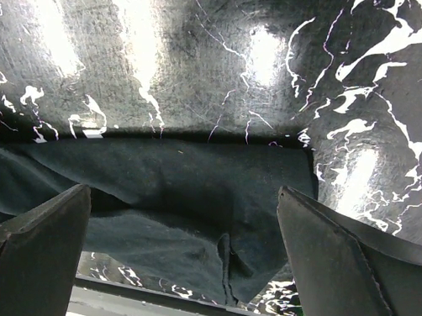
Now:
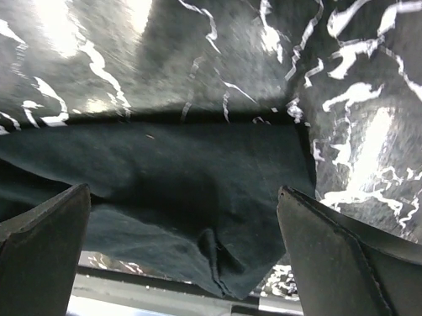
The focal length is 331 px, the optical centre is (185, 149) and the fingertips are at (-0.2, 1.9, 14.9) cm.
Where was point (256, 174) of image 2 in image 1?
[269, 189]
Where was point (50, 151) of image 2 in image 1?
[87, 160]
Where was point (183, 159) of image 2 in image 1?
[206, 173]
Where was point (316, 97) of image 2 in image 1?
[322, 127]
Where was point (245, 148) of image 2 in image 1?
[261, 165]
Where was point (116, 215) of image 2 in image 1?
[141, 220]
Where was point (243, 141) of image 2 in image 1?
[260, 159]
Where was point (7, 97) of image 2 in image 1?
[55, 110]
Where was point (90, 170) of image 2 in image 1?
[122, 178]
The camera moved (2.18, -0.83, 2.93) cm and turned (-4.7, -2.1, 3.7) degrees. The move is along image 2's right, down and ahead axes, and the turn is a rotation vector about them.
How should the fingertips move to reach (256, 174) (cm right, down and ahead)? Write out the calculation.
Same point in image 1: (269, 189)
Lens distortion: small
Without the rotation = (269, 189) rotated by (4.7, 2.1, -3.7) degrees = (283, 156)
Parallax in x = 283 - 256 = 27 px
Pixels from centre = 283 - 185 = 98 px
Depth = (focal length * move right - pixels from centre * move ahead) / parallax = (331 * 2.18 - 98 * 2.93) / 27 = (721.58 - 287.14) / 27 = 434.44 / 27 = 16.1 cm
Right of the camera = (x - centre x) * depth / focal length = (256 - 185) * 16.1 / 331 = 3.5 cm
Down from the camera = (y - centre y) * depth / focal length = (174 - 149) * 16.1 / 331 = 1.2 cm
Offset = (right, down, depth) - fingertips = (3.5, 1.2, 16.1) - (-0.2, 1.9, 14.9) = (3.7, -0.7, 1.2) cm
Between the fingers? maybe
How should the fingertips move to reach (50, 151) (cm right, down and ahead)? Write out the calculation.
Same point in image 1: (87, 160)
Lens distortion: small
Without the rotation = (87, 160) rotated by (4.7, 2.1, -3.7) degrees = (100, 139)
Parallax in x = 100 - 50 = 50 px
Pixels from centre = 100 - 185 = -85 px
Depth = (focal length * move right - pixels from centre * move ahead) / parallax = (331 * 2.18 - (-85) * 2.93) / 50 = (721.58 - (-249.05)) / 50 = 970.63 / 50 = 19.4 cm
Right of the camera = (x - centre x) * depth / focal length = (50 - 185) * 19.4 / 331 = -7.9 cm
Down from the camera = (y - centre y) * depth / focal length = (151 - 149) * 19.4 / 331 = 0.1 cm
Offset = (right, down, depth) - fingertips = (-7.9, 0.1, 19.4) - (-0.2, 1.9, 14.9) = (-7.7, -1.8, 4.5) cm
Between the fingers? no
